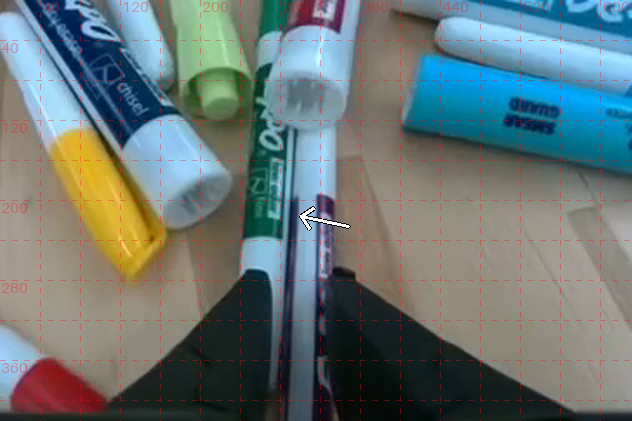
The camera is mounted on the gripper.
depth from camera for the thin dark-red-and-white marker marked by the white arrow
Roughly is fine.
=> 10 cm.
